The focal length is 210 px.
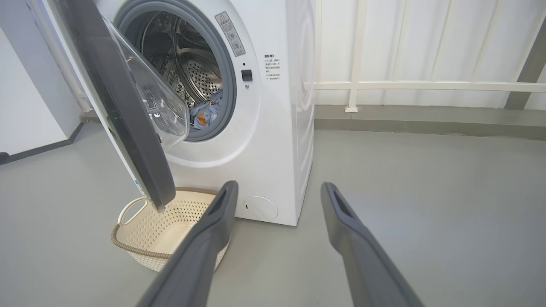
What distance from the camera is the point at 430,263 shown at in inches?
19.52

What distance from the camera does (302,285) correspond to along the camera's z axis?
0.483 m

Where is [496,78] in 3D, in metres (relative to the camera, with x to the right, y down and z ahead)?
(1.112, -0.368, 0.976)

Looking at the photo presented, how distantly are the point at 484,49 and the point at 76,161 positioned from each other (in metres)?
2.213

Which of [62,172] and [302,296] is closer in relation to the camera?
[302,296]

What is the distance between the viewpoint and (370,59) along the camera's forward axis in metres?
1.083

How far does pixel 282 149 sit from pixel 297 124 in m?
0.072

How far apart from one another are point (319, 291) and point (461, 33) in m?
1.256

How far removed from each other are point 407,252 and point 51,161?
183.8 centimetres

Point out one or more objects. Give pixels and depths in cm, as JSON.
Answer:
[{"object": "white washing machine", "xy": [273, 141], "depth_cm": 47.9}, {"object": "cream basket", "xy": [162, 230], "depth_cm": 66.0}, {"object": "white railing", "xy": [426, 85], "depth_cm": 105.2}]

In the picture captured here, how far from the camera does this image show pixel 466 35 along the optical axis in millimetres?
926

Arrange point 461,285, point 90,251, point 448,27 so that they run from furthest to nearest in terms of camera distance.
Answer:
point 448,27
point 90,251
point 461,285

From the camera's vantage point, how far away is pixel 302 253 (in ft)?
1.830

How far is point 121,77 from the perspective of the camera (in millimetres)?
219

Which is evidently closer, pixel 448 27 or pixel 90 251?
pixel 90 251

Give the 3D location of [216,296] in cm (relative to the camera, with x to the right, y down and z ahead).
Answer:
(-12.8, 33.6, 48.1)

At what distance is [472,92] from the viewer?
1072 mm

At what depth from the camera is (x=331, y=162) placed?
927 mm
